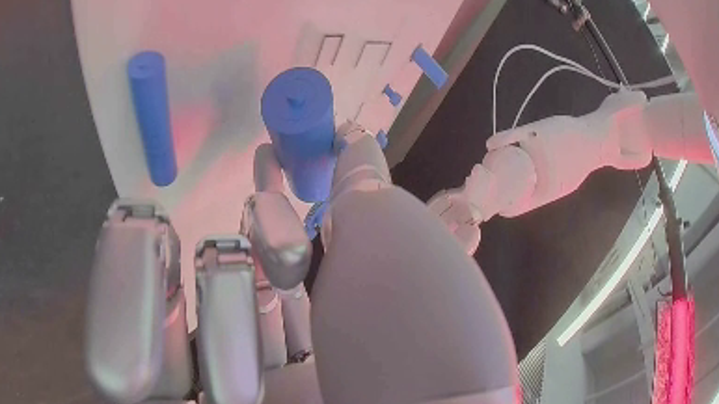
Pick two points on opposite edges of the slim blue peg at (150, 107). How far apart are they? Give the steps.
True span: about 4.7 cm
Edges: (144, 51), (159, 184)
Span in the image = sqrt((159 - 144)^2 + (184 - 51)^2) = 134 px
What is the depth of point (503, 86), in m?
0.570
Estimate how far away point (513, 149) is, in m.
0.306
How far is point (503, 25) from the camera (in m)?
0.514
